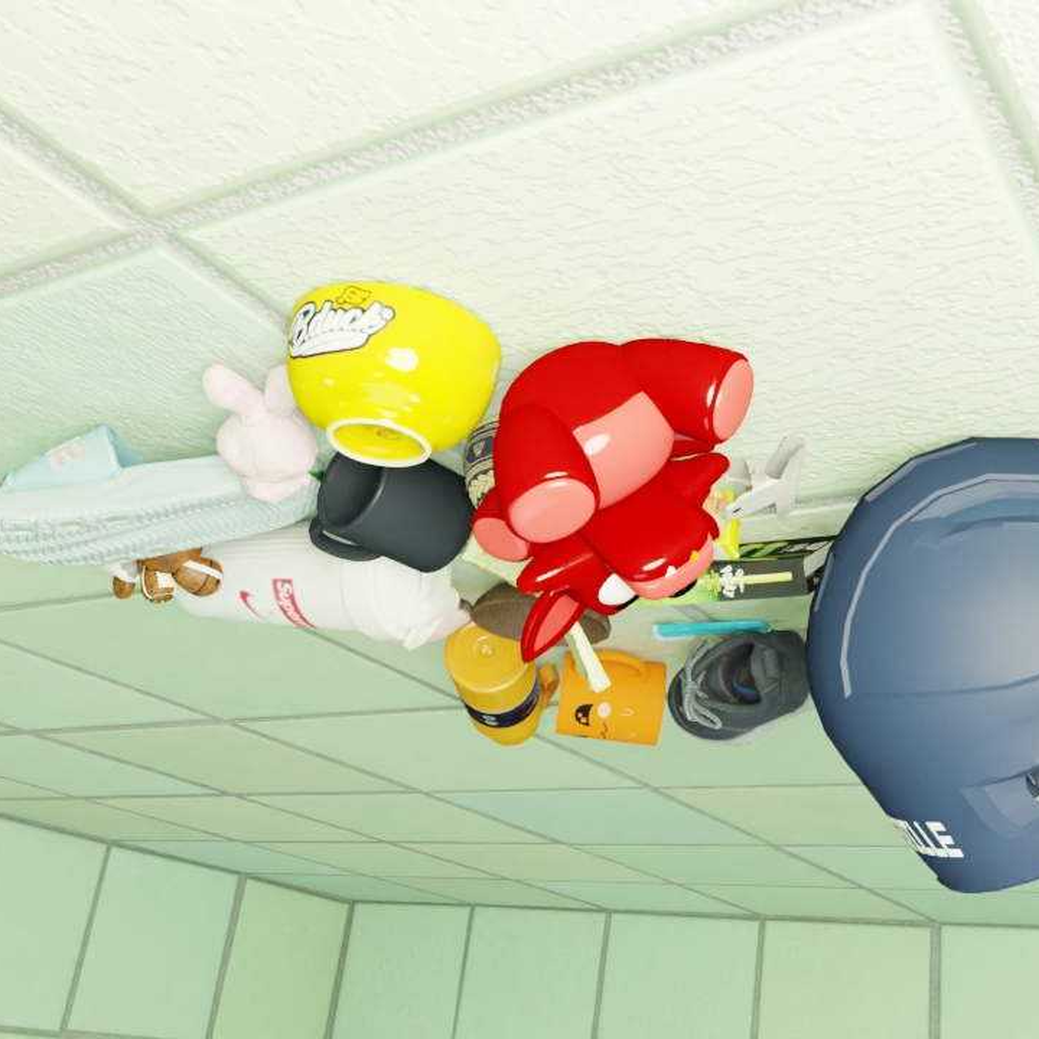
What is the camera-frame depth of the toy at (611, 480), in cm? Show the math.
Edges: (550, 351), (550, 649)
True size across the view ≈ 16.7 cm
Apparent size = 649 - 351 = 298 px
Focal length ≈ 1320 px
Depth = focal length × true size / apparent size = 1320 × 16.7 / 298 = 74.0 cm
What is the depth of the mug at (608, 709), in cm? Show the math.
Edges: (558, 697), (665, 697)
True size across the view ≈ 9.9 cm
Apparent size = 665 - 558 = 107 px
Depth = focal length × true size / apparent size = 1320 × 9.9 / 107 = 122.1 cm
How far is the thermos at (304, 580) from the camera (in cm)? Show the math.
Edges: (177, 590), (451, 632)
True size across the view ≈ 20.7 cm
Apparent size = √((451 - 177)² + (632 - 590)²) = 277 px
Depth = focal length × true size / apparent size = 1320 × 20.7 / 277 = 98.6 cm
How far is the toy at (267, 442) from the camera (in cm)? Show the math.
Edges: (216, 363), (278, 503)
True size across the view ≈ 9.3 cm
Apparent size = √((278 - 216)² + (503 - 363)²) = 153 px
Depth = focal length × true size / apparent size = 1320 × 9.3 / 153 = 80.2 cm
